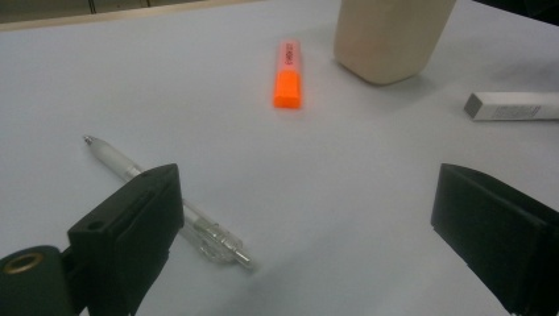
shallower of the highlighter at (288, 74) and point (302, 13) ... The highlighter at (288, 74)
nearest pick (point (339, 92), the pen at (202, 224)) ... The pen at (202, 224)
lens-to-point (224, 149) distance ... 21 centimeters
camera range to point (303, 49) ... 33 centimeters
camera depth of point (455, 242) ... 8 centimeters
point (313, 25) distance from lens ... 39 centimeters
point (305, 134) distance from viewpoint ... 22 centimeters
